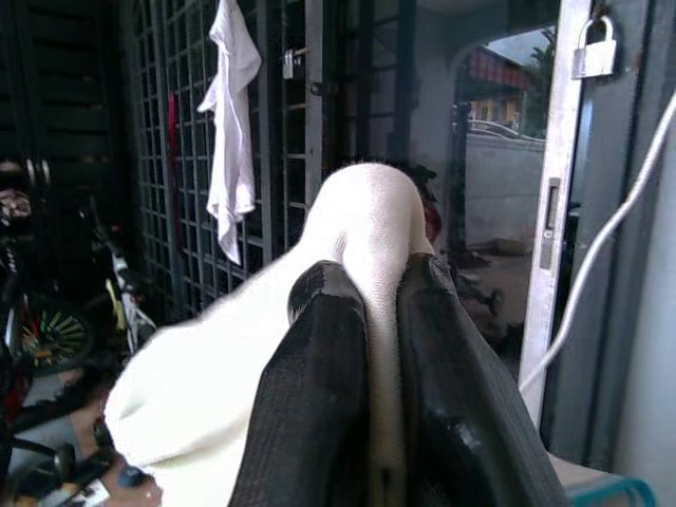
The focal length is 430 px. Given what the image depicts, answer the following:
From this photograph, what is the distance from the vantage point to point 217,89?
1286 millimetres

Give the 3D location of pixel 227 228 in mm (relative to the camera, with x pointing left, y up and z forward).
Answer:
(347, 50, 1366)

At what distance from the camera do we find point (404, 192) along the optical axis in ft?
0.305

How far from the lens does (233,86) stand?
1.198 metres

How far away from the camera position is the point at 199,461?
0.382 feet

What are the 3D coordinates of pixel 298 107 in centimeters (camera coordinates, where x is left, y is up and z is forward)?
(9.9, 35.4, 111.0)

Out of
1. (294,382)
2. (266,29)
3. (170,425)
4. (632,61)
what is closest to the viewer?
(294,382)

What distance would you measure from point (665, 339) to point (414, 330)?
73.7cm

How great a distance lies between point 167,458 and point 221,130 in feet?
4.051

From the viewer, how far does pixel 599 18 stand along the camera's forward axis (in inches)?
24.78

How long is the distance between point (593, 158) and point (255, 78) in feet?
2.871

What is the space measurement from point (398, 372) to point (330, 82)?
1085 mm

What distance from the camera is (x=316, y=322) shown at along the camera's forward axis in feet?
0.218

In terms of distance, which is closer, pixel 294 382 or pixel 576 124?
pixel 294 382

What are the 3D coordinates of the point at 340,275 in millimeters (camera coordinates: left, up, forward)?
(-1, -6, 82)

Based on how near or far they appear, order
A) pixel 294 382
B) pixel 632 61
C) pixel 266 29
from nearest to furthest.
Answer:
pixel 294 382 → pixel 632 61 → pixel 266 29

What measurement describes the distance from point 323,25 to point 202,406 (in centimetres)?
105.5

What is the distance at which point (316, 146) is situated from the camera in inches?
42.84

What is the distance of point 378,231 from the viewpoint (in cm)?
8.6

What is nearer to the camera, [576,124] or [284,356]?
[284,356]

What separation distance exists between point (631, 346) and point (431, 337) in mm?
742

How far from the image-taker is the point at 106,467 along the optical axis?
1.278 m

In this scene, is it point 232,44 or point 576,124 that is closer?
point 576,124
